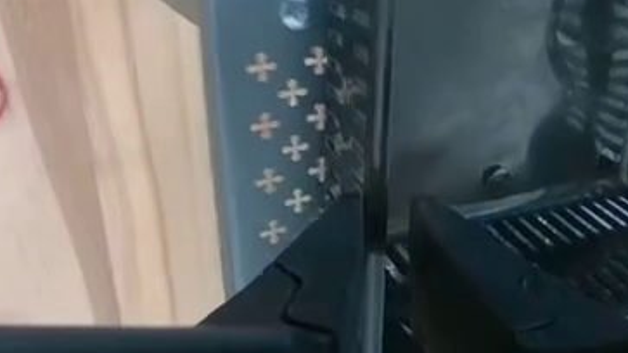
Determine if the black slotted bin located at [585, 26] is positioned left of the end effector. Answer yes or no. no
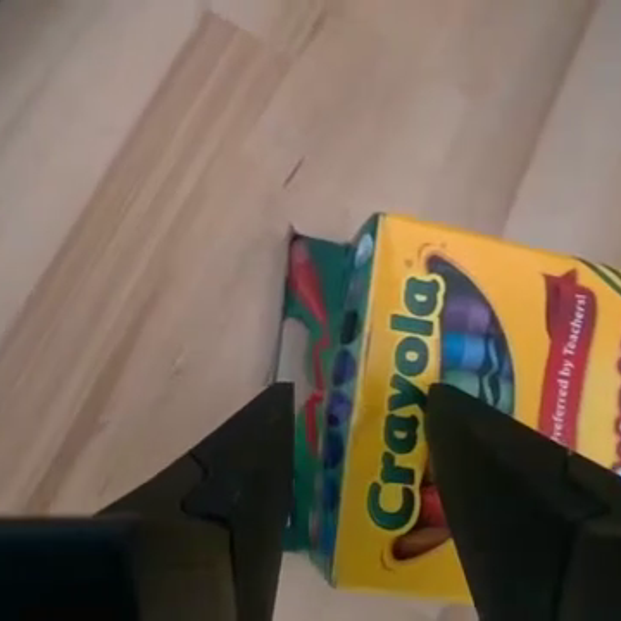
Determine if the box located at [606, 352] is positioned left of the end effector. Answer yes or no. no
